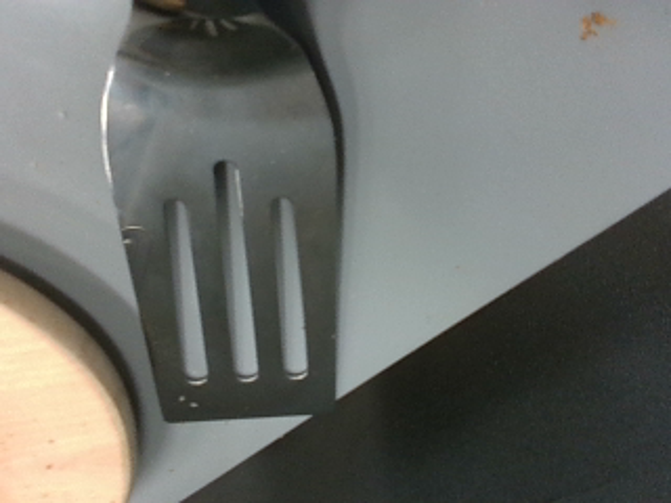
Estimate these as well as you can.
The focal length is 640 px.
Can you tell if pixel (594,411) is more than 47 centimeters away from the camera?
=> nope
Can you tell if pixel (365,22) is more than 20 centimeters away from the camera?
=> nope
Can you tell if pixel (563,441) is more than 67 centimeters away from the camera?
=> nope
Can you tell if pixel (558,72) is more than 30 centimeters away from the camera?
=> nope
